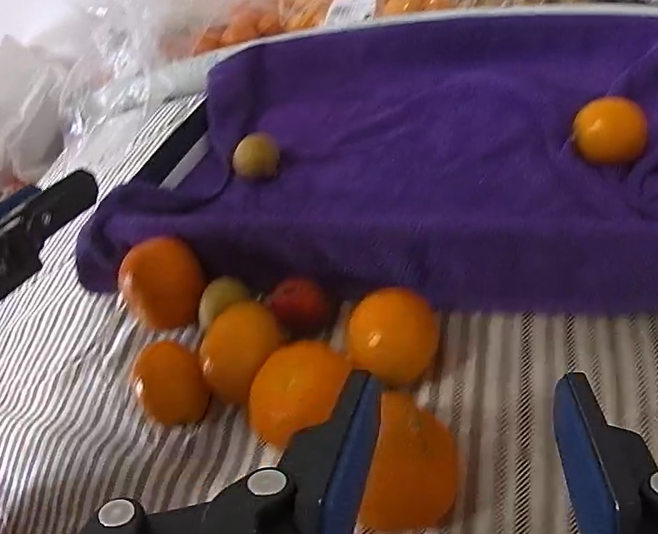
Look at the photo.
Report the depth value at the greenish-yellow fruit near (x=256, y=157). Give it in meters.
0.286

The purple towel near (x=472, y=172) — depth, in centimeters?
24.0

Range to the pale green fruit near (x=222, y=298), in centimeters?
21.6

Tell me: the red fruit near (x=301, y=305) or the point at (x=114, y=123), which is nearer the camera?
red fruit near (x=301, y=305)

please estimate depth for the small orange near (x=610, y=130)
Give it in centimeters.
19.7

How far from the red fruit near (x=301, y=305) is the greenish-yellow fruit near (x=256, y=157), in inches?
4.6

